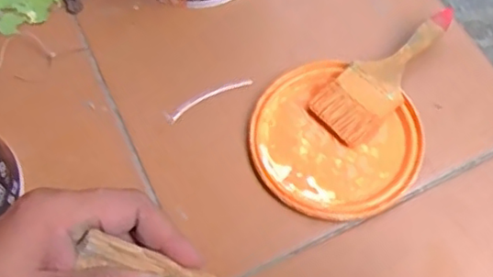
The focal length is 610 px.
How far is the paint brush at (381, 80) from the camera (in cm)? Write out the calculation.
Edges: (329, 129), (451, 8)
Physical size parallel to the image plane ~ 18.4 cm
Size in the image = sqrt((451 - 329)**2 + (129 - 8)**2) = 172 px
Depth = focal length * physical size / size in the image = 610 * 18.4 / 172 = 65.3 cm
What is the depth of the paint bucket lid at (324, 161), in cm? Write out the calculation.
Edges: (247, 141), (424, 141)
Physical size parallel to the image plane ~ 18.3 cm
Size in the image = 424 - 247 = 177 px
Depth = focal length * physical size / size in the image = 610 * 18.3 / 177 = 63.1 cm
